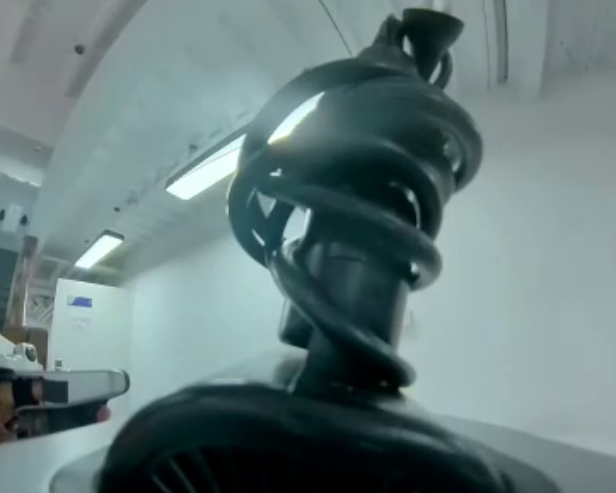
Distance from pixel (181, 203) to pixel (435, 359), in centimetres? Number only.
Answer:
241.8
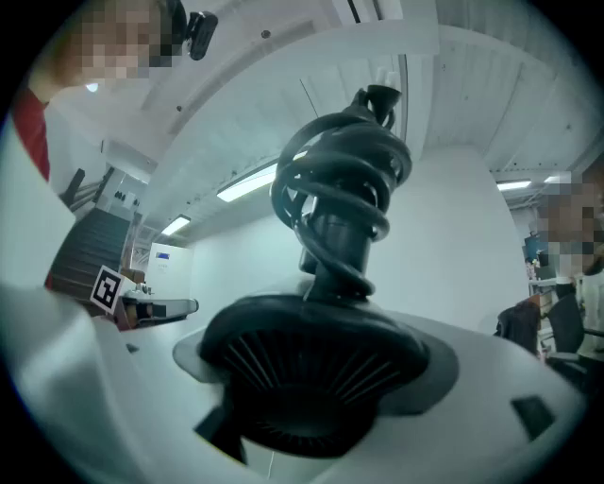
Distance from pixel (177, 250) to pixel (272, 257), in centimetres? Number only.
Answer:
210.1
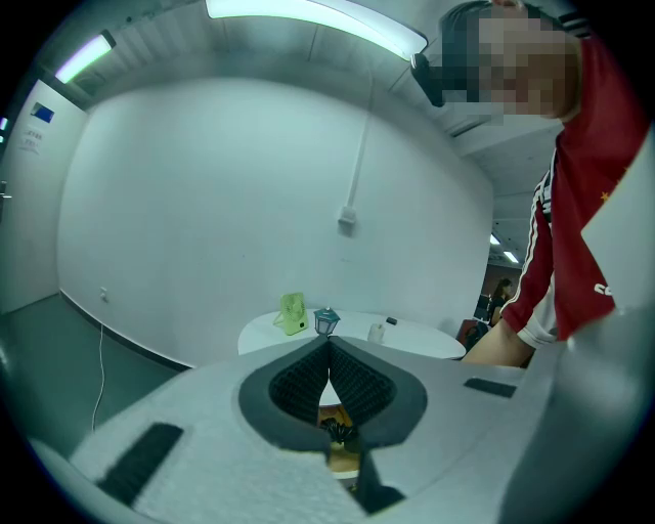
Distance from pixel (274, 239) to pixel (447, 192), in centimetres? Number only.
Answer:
153.4
